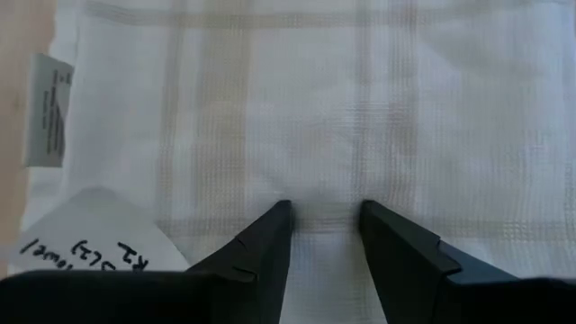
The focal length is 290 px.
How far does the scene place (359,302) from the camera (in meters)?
0.108

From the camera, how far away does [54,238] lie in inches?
4.48

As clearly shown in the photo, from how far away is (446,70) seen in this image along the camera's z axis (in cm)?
11.5

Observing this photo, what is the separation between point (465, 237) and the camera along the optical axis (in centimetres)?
10.7

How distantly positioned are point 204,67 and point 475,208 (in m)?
0.120

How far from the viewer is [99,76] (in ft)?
0.401

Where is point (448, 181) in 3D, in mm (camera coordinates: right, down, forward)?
(60, 6, 110)

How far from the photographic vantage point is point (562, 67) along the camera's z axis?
0.370ft

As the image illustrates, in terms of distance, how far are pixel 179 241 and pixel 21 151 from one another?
7.9 cm

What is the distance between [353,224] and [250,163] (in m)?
0.046

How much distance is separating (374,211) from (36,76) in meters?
0.148

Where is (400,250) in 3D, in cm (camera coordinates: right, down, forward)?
(2.7, 2.1, 7.1)

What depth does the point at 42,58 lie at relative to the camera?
12.4cm

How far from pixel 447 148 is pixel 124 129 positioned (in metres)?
0.129

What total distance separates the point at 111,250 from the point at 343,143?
0.099 m

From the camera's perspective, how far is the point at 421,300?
2.44 inches

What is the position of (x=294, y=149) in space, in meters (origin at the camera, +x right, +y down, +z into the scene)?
(0.002, -0.006, 0.115)

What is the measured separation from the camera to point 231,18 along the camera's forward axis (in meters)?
0.122
